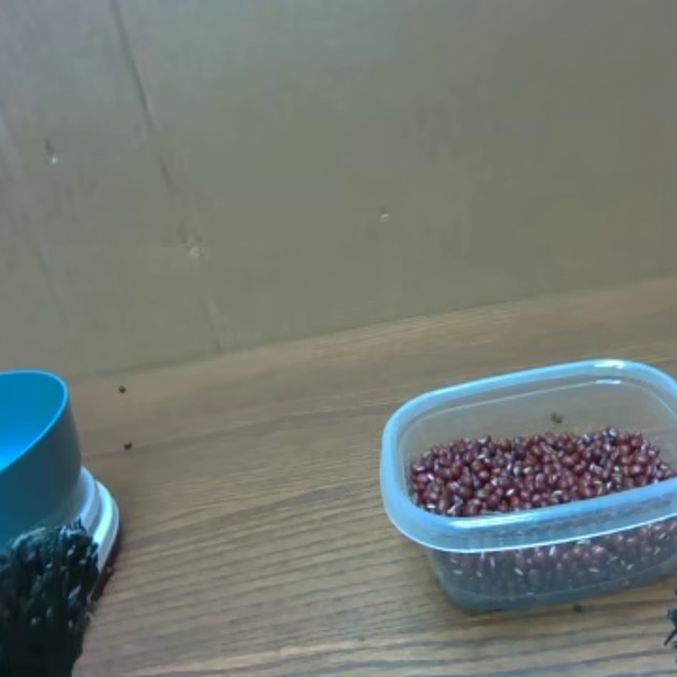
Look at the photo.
Q: As seen in the picture, which way should the gripper move horizontally to make room between itself and the bowl at (578, 397)?
A: left
Q: With a forward move of 56 centimetres, do the fingertips end up beyond where they'd be level with the bowl at (578, 397)? Return a boolean.
A: True
